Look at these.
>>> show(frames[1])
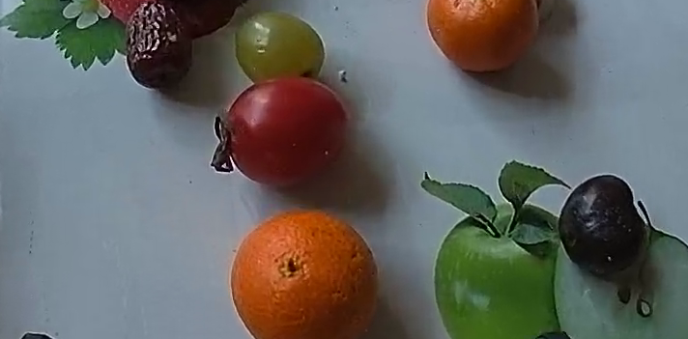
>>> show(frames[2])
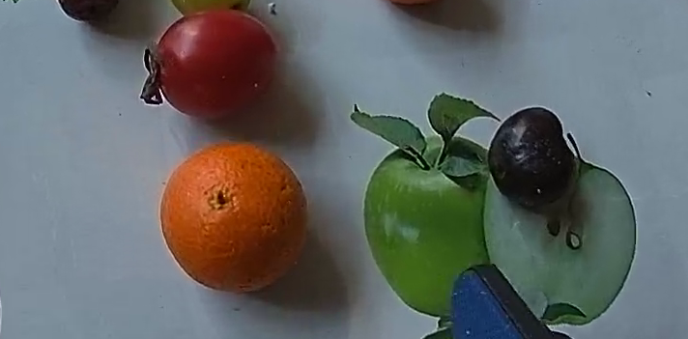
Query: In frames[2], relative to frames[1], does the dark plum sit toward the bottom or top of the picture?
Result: Top.
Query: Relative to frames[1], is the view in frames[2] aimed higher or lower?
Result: Lower.
